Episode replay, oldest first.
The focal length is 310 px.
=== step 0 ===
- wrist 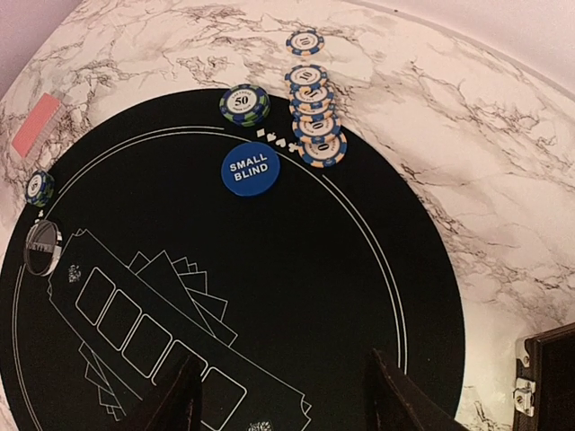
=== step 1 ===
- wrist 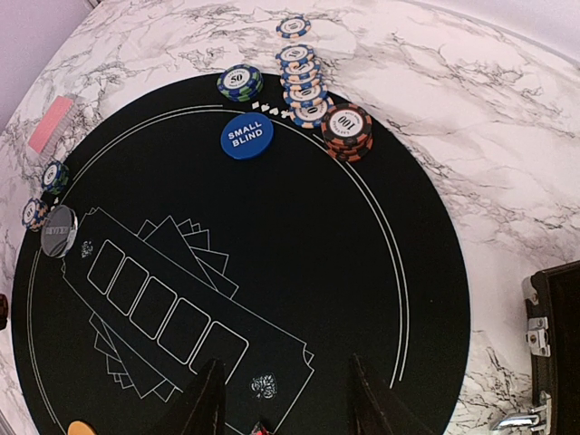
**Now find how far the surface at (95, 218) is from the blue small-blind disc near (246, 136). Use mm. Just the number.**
179

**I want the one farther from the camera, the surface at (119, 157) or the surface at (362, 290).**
surface at (119, 157)

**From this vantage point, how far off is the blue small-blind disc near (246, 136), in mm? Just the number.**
268

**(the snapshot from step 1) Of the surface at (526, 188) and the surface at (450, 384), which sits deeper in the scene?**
surface at (526, 188)

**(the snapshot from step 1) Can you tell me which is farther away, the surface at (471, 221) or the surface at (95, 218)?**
surface at (95, 218)

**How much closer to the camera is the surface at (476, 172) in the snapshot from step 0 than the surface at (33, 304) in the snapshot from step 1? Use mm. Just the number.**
50

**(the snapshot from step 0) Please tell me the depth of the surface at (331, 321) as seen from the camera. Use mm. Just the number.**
207

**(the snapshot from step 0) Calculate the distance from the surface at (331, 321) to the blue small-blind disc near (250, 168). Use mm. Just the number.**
134

